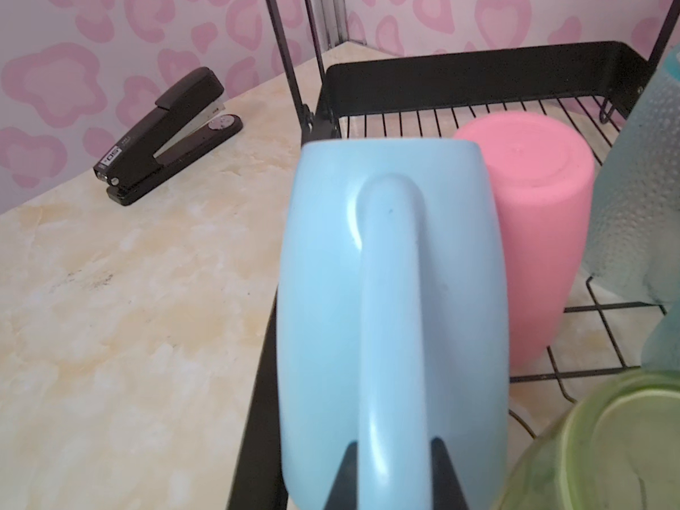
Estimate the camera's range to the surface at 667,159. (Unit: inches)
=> 6.1 inches
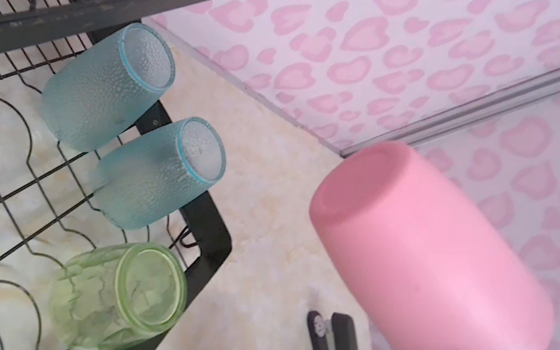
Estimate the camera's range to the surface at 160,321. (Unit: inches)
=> 11.7 inches
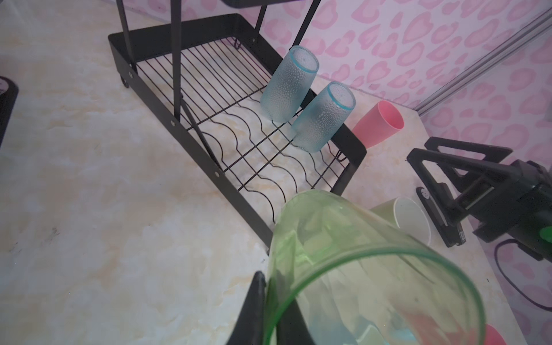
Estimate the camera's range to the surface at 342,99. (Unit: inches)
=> 12.7 inches
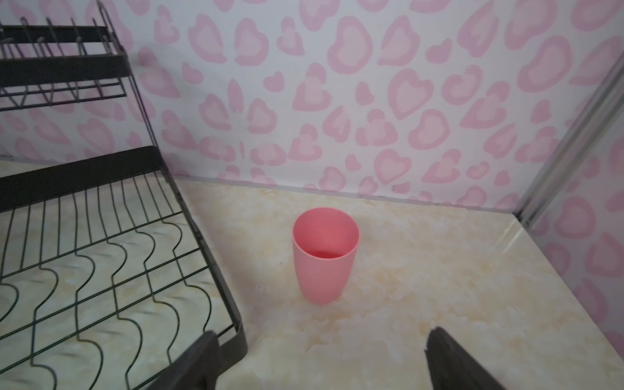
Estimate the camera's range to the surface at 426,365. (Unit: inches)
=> 10.5 inches
